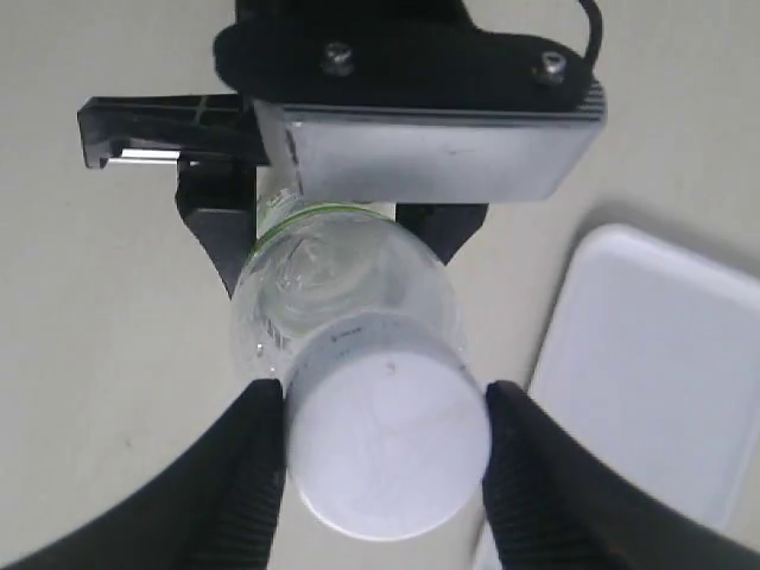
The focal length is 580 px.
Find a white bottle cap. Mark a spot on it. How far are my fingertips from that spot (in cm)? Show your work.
Where the fingertips would meet: at (386, 426), depth ≈ 12.0 cm
White bottle cap: at (388, 430), depth ≈ 10.8 cm
Ahead = object depth - fingertip depth = 10.8 - 12.0 = -1.2 cm
Right of the fingertips ≈ 0.0 cm
Down from the fingertips ≈ -0.3 cm
Straight-line distance = √(ahead² + right² + down²) = √((-1.2)² + 0.0² + (-0.3)²) = 1.2 cm
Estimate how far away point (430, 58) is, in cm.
12.2
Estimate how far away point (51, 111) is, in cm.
29.0
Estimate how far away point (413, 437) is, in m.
0.108
